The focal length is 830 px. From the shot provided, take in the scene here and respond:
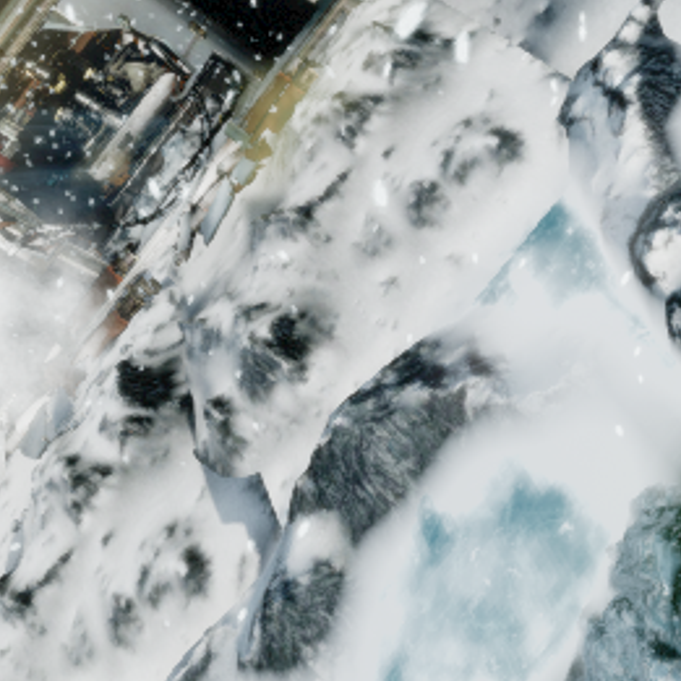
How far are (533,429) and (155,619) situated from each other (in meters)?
4.37

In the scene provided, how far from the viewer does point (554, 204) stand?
7.30 m

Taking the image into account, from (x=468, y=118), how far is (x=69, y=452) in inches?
225

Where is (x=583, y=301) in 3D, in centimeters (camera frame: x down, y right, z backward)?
(-33, 191, -649)

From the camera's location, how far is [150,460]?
947 cm

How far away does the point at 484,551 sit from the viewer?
6422mm

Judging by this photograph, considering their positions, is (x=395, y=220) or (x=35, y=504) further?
(x=35, y=504)

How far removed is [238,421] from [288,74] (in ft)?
15.7

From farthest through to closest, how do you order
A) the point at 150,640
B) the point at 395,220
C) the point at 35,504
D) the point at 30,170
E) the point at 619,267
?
the point at 30,170
the point at 35,504
the point at 150,640
the point at 395,220
the point at 619,267

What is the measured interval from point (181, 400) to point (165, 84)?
10227 mm

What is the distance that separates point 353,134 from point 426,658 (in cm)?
494

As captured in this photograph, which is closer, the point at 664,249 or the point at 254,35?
the point at 664,249

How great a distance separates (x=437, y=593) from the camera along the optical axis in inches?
260

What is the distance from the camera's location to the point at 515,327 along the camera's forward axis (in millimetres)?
6840

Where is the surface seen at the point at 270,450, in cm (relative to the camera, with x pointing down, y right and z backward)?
(97, -65, -855)

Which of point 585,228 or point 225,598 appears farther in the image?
point 225,598

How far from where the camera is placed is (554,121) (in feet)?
23.9

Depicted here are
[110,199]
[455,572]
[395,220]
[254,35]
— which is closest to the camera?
[455,572]

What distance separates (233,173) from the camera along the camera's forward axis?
1054 centimetres

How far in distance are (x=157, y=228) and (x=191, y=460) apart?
13.0ft

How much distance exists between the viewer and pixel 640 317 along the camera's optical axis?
594 centimetres

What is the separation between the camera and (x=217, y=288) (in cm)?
997

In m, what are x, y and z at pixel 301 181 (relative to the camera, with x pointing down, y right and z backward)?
(-1.77, -0.42, -9.04)
